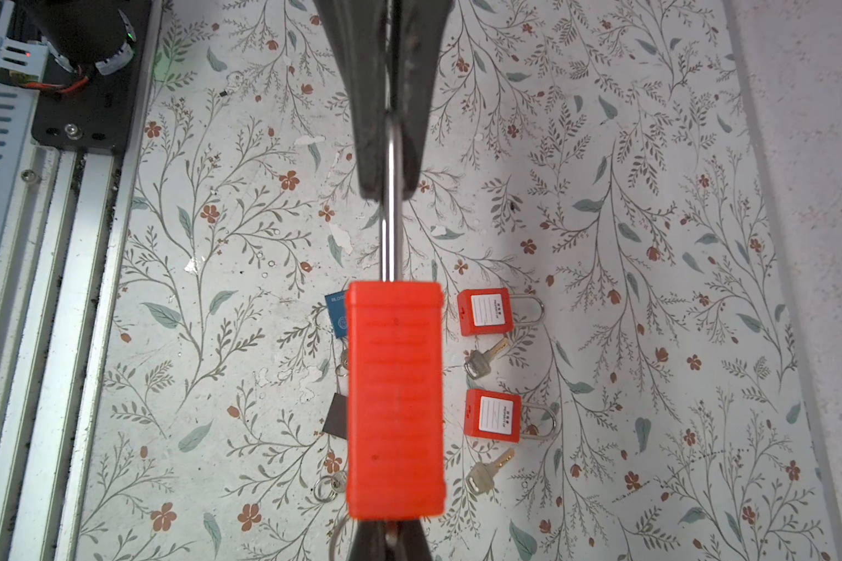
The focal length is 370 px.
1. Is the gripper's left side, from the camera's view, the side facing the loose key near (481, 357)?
no
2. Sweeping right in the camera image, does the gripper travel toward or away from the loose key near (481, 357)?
toward
